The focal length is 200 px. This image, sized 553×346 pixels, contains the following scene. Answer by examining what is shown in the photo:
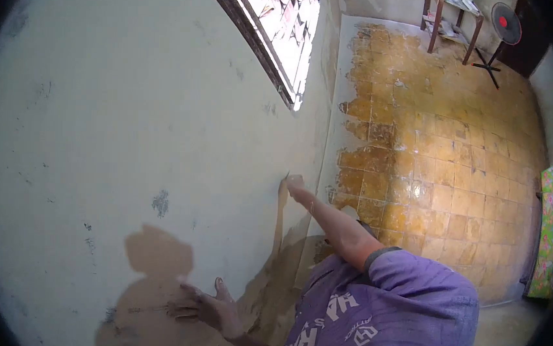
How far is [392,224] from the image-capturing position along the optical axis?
1.25m

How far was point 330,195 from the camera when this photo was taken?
144.2 centimetres

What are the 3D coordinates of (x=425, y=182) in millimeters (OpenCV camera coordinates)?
(1116, 75, 1192)

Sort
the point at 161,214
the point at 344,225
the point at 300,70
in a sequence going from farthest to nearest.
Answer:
the point at 300,70 > the point at 344,225 > the point at 161,214

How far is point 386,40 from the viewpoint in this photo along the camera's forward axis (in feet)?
4.72

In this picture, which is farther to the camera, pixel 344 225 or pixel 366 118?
pixel 366 118

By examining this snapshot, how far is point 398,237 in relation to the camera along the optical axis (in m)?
1.22

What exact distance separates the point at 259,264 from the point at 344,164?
1.06 m

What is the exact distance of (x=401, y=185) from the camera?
126.4 centimetres

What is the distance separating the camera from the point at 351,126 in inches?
57.83

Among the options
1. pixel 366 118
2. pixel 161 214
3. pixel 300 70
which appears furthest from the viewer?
pixel 366 118

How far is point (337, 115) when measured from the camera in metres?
1.52

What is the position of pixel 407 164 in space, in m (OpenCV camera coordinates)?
(0.984, -0.059, 1.266)

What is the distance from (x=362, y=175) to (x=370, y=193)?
0.483ft

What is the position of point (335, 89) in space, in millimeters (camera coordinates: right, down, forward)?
(506, -719, 1557)

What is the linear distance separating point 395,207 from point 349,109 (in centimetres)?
85.5

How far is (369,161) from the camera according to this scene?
1.39 meters

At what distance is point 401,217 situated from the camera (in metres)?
1.24

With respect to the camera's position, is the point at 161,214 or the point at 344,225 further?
the point at 344,225

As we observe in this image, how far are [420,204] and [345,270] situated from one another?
1.19 m

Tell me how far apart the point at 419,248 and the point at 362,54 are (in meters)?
1.74

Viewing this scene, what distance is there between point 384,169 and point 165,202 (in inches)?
56.72
